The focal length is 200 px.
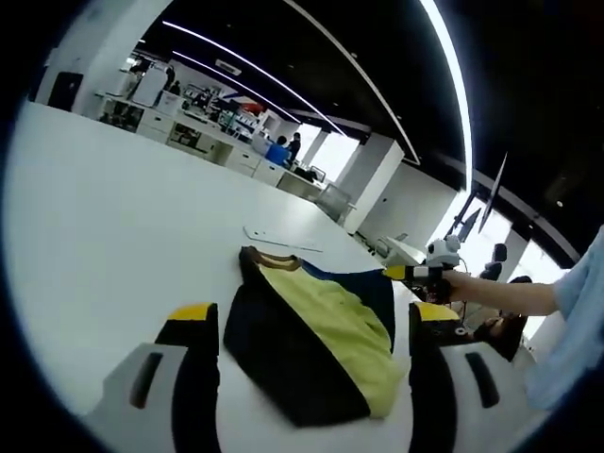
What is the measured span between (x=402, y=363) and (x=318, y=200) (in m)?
2.866

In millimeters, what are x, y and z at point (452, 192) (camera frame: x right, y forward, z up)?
(3590, 4104, 737)

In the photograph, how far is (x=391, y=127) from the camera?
12.475 ft

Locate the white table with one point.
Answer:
[113, 217]

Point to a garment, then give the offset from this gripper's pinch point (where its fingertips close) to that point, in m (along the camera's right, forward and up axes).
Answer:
(311, 344), offset (0.003, 0.116, -0.124)

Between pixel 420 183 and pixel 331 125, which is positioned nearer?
pixel 420 183

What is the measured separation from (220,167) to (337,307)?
0.831 metres

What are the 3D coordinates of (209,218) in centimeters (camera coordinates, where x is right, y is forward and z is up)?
(-24.5, 43.6, 0.6)

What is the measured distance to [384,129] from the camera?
409.4cm

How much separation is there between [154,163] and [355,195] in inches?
166.69

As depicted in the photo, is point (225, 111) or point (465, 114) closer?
point (465, 114)

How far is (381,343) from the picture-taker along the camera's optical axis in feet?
1.025

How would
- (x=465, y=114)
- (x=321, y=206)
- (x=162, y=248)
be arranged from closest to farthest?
(x=162, y=248), (x=465, y=114), (x=321, y=206)

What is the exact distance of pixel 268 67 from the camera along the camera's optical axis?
3635 mm

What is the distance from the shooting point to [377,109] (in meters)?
3.427

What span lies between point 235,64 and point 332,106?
295.4cm

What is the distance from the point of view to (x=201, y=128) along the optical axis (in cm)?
195.2

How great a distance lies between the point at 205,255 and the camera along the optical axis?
1.038ft

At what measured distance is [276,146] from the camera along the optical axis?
253.7 cm
